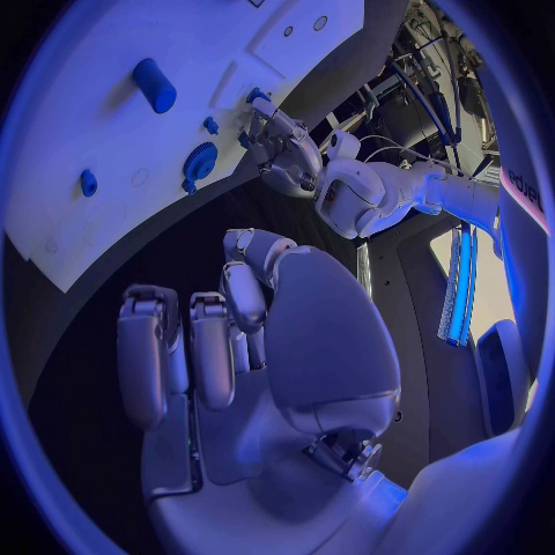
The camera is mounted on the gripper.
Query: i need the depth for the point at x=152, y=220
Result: 220 mm
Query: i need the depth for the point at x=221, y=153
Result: 247 mm
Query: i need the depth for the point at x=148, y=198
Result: 170 mm
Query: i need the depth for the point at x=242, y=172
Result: 425 mm
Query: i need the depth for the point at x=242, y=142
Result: 247 mm
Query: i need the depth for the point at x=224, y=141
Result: 223 mm
